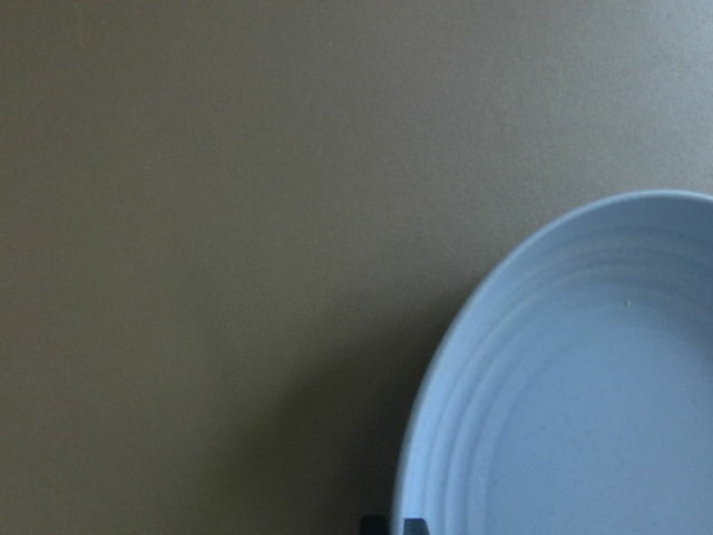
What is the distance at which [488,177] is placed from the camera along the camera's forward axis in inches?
7.63

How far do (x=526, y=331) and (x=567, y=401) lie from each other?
3.0cm

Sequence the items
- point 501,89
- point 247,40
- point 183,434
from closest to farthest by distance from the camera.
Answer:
1. point 183,434
2. point 247,40
3. point 501,89

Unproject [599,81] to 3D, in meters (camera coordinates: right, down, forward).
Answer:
(0.100, -0.078, 0.213)

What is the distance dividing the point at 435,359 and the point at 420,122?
8.6 cm

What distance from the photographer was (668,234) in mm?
181

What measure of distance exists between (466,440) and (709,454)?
9.8 centimetres

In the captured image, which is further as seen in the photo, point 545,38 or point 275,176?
point 545,38

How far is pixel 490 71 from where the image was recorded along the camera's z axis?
0.199 metres

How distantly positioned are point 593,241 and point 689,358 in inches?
2.51

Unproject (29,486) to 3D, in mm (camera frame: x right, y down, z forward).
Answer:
(-91, 60, 143)

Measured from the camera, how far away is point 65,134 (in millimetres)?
156

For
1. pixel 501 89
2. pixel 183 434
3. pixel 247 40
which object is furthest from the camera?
pixel 501 89

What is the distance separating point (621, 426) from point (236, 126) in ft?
0.555

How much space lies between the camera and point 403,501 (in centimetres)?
15.3

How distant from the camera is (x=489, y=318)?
0.169 m

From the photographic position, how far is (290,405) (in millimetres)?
163

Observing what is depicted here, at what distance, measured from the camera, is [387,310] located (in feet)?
0.578

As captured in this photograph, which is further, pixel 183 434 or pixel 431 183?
pixel 431 183

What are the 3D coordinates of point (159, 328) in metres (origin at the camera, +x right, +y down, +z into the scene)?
(-0.059, 0.017, 0.156)

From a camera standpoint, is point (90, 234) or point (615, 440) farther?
point (615, 440)

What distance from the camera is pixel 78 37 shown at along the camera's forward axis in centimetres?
16.0

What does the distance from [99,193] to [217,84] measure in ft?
0.169
